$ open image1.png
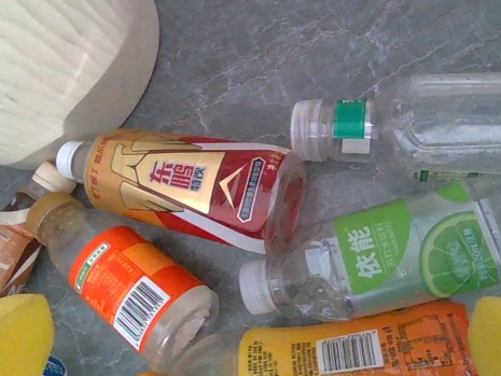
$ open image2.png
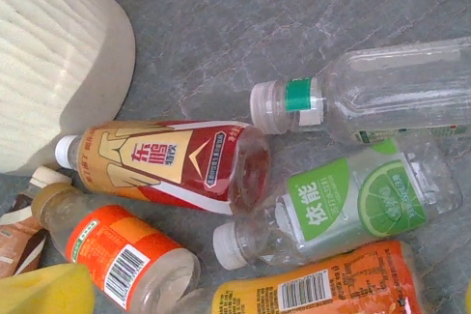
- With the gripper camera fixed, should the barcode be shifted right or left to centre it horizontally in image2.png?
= left
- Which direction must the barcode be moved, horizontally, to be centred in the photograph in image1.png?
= right
